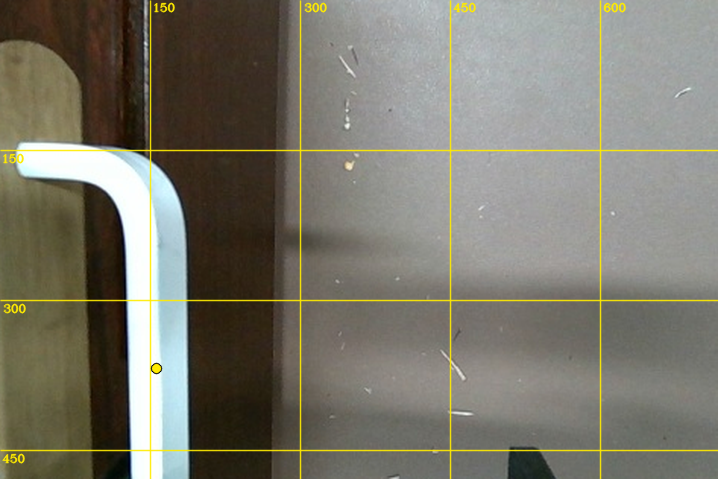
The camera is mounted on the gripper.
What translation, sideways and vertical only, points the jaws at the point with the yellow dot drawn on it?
Move the gripper 3.4cm to the left and 4.0cm up.

